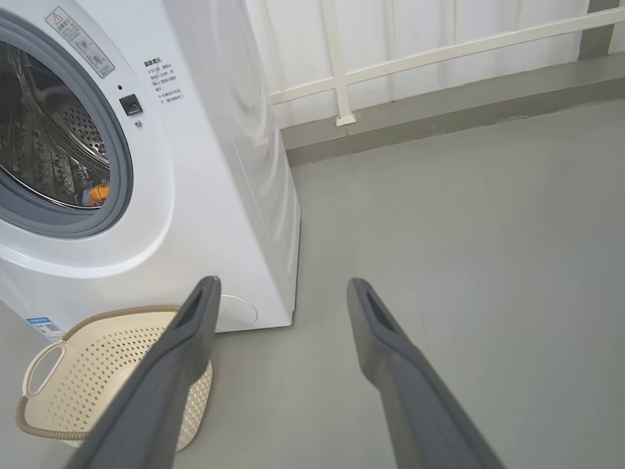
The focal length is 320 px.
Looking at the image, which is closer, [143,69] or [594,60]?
[143,69]

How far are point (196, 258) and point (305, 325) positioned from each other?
24.2 cm

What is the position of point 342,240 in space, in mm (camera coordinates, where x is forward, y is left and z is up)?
(763, -67, -13)

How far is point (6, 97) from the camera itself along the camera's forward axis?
20.54 inches

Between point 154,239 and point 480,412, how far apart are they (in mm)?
509

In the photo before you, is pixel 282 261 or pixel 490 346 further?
pixel 282 261

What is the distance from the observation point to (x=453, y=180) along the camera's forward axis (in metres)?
0.846

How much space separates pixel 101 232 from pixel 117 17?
1.041 ft

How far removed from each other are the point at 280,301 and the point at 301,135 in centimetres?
76.2

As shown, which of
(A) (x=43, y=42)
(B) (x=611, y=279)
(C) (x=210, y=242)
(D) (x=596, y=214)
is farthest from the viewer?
(D) (x=596, y=214)

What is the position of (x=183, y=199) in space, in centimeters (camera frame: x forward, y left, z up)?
(40.9, 17.3, 4.7)

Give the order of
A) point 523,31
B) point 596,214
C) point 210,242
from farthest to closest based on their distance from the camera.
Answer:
point 523,31 > point 596,214 > point 210,242

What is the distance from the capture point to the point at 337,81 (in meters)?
1.060

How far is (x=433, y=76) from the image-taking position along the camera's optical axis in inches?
45.37

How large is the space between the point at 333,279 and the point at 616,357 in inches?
16.80

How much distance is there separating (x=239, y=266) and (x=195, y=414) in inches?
9.07

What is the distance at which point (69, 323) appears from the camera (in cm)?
58.9

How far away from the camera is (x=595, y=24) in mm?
991

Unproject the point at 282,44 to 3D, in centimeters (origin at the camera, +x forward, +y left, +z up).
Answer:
(101.3, 9.8, 61.6)

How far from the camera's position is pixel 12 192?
0.471 meters

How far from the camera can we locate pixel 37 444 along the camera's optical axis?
495 mm

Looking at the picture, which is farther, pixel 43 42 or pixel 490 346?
pixel 490 346

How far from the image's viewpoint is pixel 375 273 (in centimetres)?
65.8
